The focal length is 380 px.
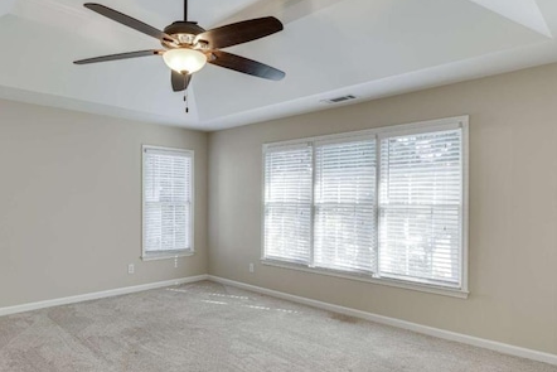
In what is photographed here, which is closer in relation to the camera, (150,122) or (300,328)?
(300,328)

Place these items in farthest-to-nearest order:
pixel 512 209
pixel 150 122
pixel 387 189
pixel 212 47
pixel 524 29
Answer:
1. pixel 150 122
2. pixel 387 189
3. pixel 512 209
4. pixel 524 29
5. pixel 212 47

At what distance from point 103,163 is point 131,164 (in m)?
0.41

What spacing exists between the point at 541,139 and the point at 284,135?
2869 mm

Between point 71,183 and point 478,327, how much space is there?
16.0 ft

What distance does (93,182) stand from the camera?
4914 mm

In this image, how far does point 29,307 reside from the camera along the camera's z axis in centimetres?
425

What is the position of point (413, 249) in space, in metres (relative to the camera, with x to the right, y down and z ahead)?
(1.40, 0.67, 4.15)

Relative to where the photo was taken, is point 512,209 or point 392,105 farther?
point 392,105

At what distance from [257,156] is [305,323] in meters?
2.53

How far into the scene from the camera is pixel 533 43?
3.10 m

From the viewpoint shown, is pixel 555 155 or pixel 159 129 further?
pixel 159 129

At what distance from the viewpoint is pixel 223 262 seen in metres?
6.09

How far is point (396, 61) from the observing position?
3.57m

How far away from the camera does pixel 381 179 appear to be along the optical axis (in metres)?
4.41

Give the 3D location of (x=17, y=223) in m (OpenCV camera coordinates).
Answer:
(-3.12, 0.45, 4.22)

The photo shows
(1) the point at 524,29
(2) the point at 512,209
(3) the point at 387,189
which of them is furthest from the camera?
(3) the point at 387,189

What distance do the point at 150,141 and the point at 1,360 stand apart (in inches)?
135

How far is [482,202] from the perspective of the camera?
3.80m

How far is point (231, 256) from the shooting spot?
5.98 m

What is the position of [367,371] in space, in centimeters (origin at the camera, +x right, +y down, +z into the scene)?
(70, 149, 309)

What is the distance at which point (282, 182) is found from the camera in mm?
5397

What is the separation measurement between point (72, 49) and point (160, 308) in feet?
10.1
